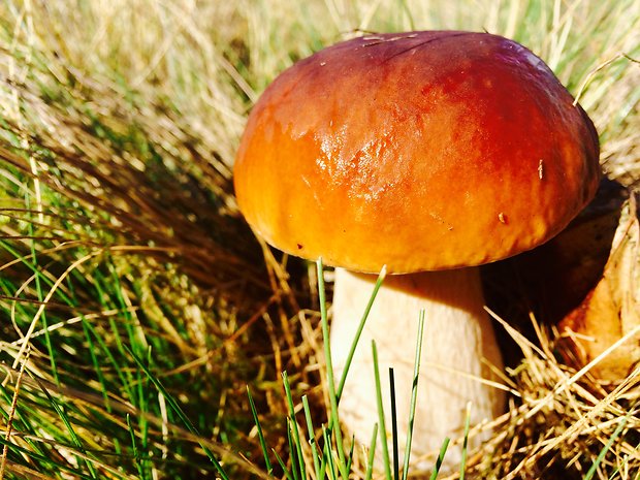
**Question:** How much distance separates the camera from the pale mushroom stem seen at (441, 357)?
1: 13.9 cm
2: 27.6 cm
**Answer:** 2

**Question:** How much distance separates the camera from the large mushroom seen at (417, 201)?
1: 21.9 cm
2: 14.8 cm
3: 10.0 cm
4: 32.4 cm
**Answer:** 1

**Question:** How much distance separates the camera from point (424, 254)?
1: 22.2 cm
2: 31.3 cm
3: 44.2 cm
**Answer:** 1

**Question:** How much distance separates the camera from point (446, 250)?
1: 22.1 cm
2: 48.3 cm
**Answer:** 1

